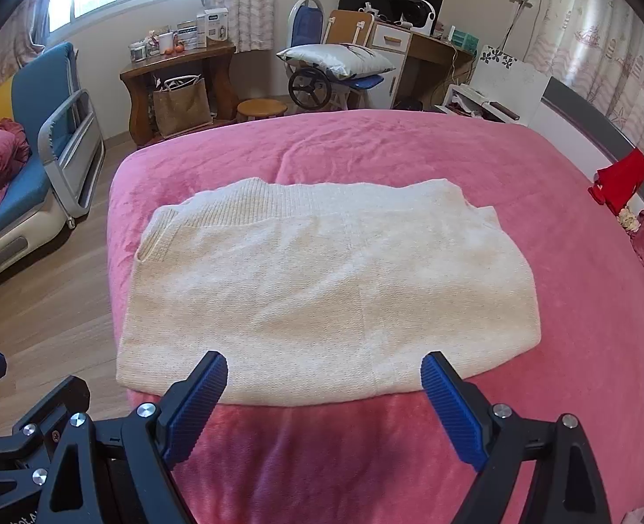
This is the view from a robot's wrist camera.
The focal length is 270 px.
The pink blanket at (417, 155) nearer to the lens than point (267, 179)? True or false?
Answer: false
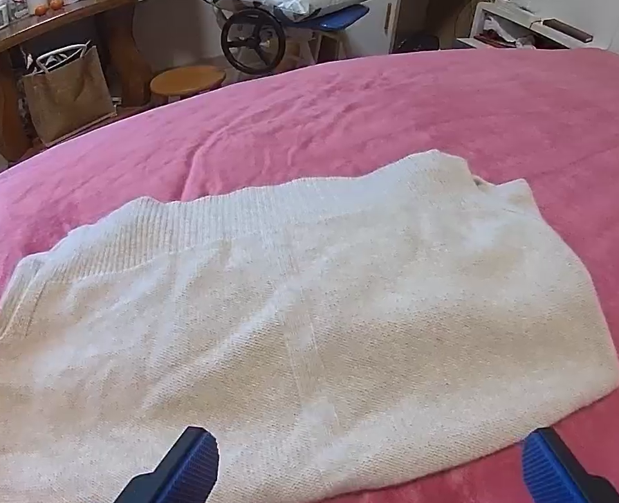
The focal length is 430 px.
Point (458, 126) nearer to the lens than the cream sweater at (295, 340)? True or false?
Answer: false
